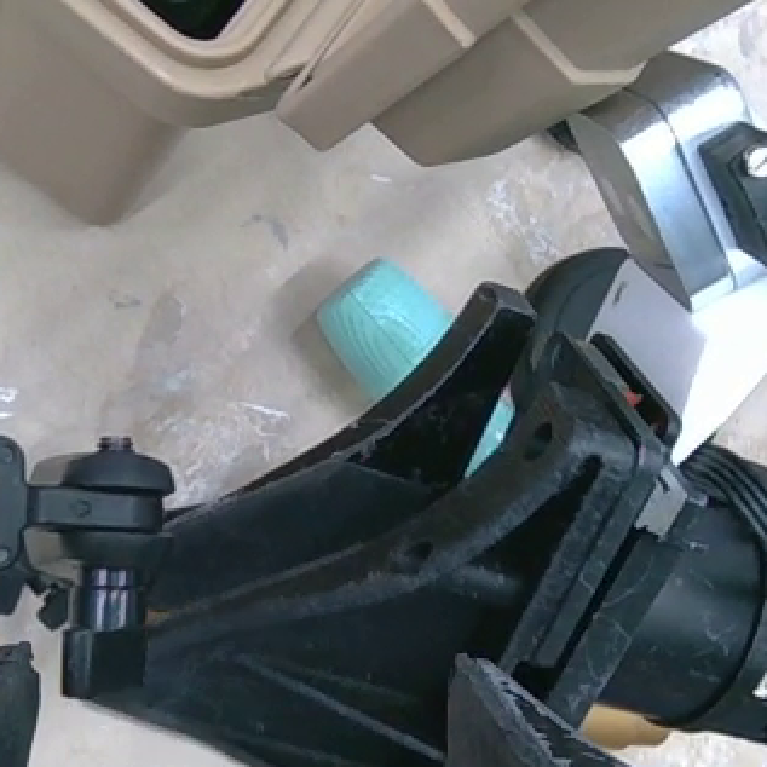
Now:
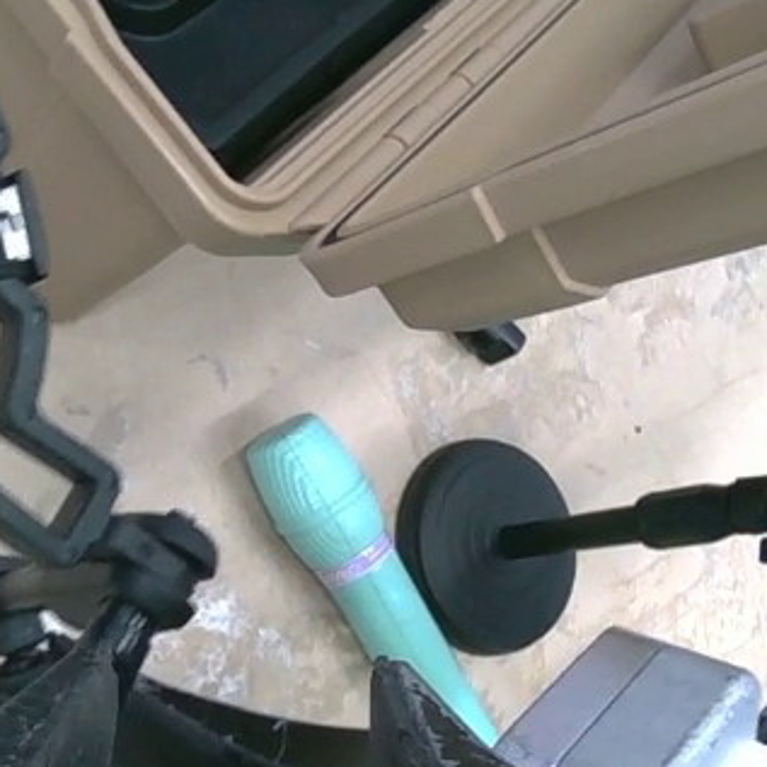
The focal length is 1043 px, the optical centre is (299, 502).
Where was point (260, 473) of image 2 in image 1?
[333, 335]
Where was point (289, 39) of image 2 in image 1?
out of view
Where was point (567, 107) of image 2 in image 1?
out of view
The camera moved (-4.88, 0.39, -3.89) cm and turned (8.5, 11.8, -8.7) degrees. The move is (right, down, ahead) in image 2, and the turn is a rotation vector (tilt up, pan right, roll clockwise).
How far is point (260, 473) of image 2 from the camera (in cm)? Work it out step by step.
Match in image 1: (333, 335)
Lens distortion: small
Corrected for the turn = (333, 335) rotated by (-8.5, -11.8, 8.7) degrees = (131, 481)
Shift in x = 131 - 260 = -129 px
Pixels from centre = 131 - 299 = -168 px
Depth = (focal length * move right - pixels from centre * move ahead) / shift = (1043 * (-4.88) - (-168) * (-3.89)) / (-129) = (-5089.84 - 653.52) / (-129) = -5743.36 / (-129) = 44.5 cm
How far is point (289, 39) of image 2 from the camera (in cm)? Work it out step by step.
Match in image 1: out of view, so can't triangulate
Estimated depth ≈ 42.7 cm
